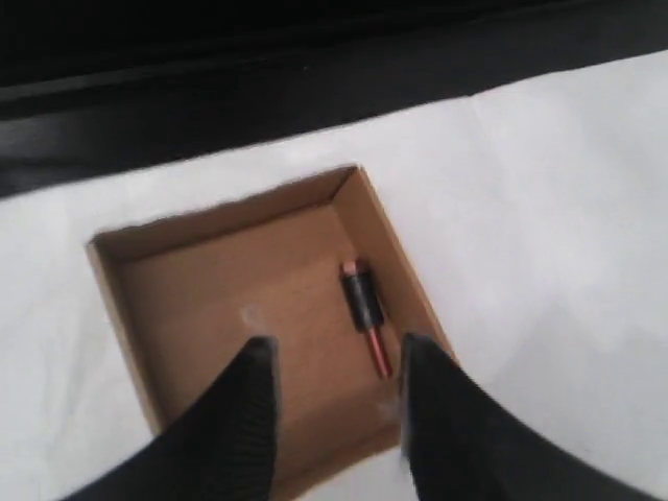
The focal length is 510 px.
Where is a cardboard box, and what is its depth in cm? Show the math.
Location: (195, 282)
Edge pixels: (234, 202), (330, 475)
Size in pixels = √((330 − 234)² + (475 − 202)²) = 289 px
Real size ≈ 14.6 cm
Distance = focal length × real size ÷ size in pixels = 510 × 14.6 ÷ 289 = 25.8 cm
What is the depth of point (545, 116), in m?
0.377
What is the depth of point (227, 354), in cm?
27.3
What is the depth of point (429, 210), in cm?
32.9
